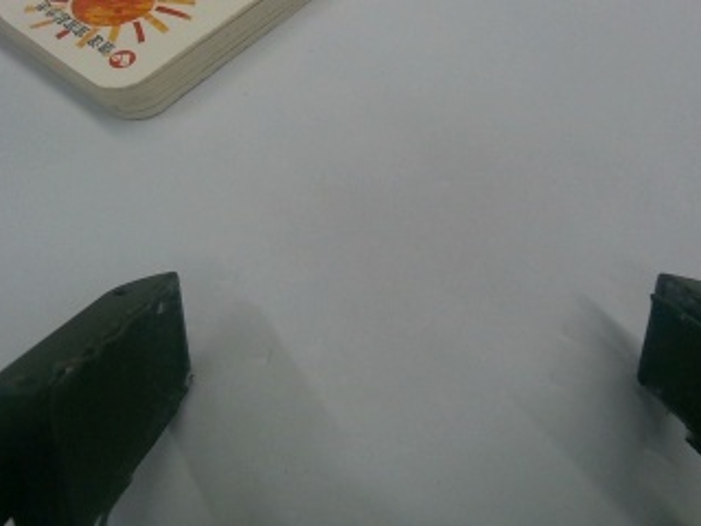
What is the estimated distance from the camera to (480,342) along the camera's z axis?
102 mm

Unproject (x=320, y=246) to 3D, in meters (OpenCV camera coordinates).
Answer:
(-0.007, -0.004, 0.114)

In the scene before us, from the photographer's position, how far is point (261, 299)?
0.355 ft

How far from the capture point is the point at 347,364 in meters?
0.101

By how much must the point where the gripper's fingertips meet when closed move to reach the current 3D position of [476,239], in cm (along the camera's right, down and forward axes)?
(1.7, -1.4, 0.1)

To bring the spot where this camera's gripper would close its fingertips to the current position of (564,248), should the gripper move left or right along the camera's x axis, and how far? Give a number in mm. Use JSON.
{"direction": "right", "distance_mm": 37}

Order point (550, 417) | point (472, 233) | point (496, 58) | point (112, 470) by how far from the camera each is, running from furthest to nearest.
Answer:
point (496, 58) > point (472, 233) > point (550, 417) > point (112, 470)

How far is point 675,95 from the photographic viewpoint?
132mm

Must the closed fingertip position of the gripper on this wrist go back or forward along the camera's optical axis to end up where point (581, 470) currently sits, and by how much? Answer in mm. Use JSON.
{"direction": "back", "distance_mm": 22}

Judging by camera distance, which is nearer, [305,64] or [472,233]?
[472,233]

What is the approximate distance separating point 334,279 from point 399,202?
0.026m

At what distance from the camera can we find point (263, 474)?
9.1 centimetres

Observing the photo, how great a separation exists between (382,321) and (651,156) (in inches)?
3.39

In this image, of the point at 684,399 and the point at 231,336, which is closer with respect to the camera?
the point at 684,399

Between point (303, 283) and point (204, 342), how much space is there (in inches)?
0.98

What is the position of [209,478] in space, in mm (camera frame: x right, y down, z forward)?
(-27, 41, 91)

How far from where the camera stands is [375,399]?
0.097 metres

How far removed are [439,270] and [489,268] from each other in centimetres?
1.2

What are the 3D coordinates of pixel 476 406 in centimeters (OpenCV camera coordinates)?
(2.6, 2.9, 9.6)

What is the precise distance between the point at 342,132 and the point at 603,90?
0.252 feet

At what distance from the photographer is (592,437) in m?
0.092

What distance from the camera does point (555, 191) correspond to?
119 millimetres

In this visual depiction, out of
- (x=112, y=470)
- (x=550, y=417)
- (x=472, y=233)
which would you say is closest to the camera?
(x=112, y=470)

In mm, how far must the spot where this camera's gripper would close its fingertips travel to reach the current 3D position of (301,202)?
36

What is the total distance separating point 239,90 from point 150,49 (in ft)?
0.084

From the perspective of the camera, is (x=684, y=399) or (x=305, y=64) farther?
(x=305, y=64)

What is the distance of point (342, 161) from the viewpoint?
0.125m
